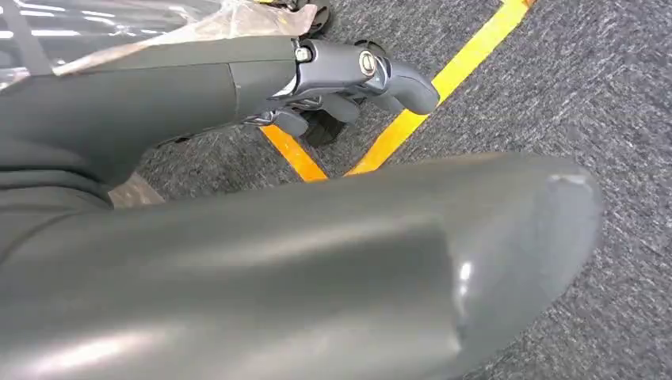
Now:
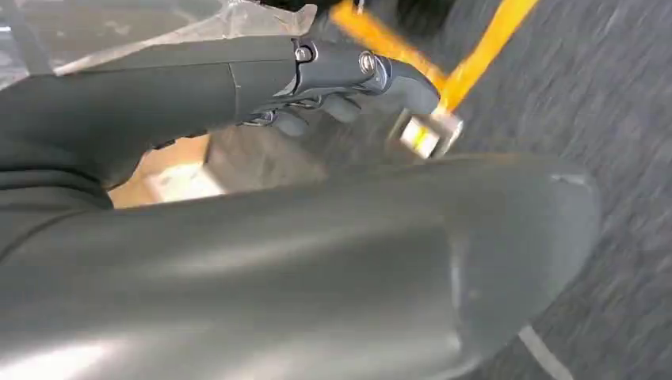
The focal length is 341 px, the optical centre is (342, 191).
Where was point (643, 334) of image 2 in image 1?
out of view
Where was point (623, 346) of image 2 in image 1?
out of view
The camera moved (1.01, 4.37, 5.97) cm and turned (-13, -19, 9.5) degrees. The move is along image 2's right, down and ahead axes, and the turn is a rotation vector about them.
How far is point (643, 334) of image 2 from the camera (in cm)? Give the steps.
In image 1: out of view, so can't triangulate
Depth by eye ≈ 52.5 cm
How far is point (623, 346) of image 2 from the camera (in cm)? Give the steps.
In image 1: out of view, so can't triangulate
Depth by eye ≈ 54.7 cm
